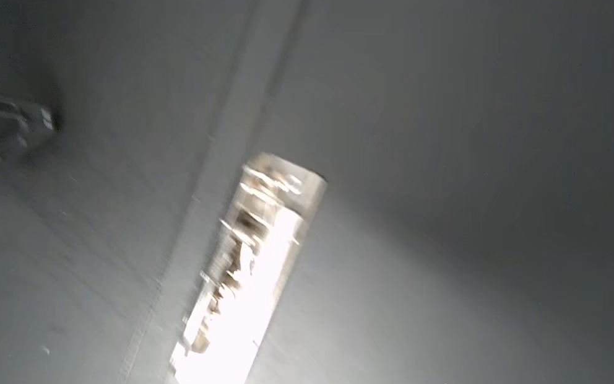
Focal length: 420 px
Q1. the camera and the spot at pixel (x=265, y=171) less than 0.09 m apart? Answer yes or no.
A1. no

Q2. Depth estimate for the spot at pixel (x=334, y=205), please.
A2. about 0.174 m

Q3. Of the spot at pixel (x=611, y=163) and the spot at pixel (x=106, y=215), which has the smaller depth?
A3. the spot at pixel (x=611, y=163)

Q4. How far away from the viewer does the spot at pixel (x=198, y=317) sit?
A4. about 0.185 m

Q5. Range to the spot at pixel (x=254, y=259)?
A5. about 0.179 m

